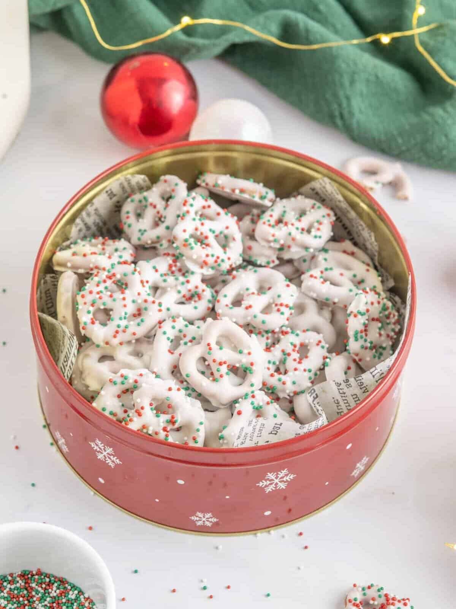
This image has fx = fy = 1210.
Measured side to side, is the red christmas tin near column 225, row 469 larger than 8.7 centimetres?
Yes

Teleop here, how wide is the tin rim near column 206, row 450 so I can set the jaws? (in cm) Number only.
19.4

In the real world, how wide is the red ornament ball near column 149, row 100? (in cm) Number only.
5.9

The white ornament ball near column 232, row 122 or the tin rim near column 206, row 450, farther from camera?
white ornament ball

